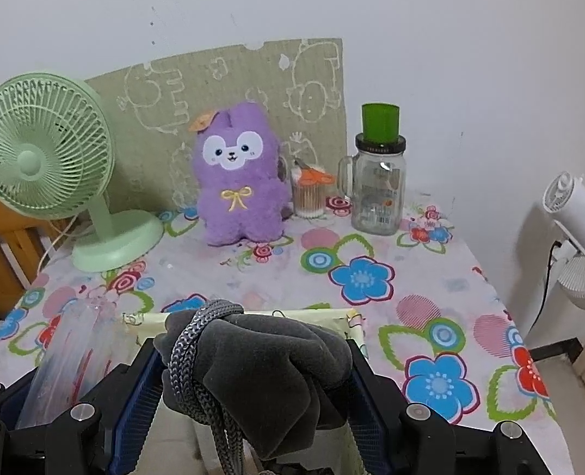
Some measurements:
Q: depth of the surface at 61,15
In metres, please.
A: Its depth is about 0.388 m.
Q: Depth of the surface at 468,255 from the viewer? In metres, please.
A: That's 0.437 m.
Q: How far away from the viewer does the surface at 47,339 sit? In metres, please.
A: Roughly 0.338 m.
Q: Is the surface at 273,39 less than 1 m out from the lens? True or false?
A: true
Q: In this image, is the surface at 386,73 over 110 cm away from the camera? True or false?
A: false
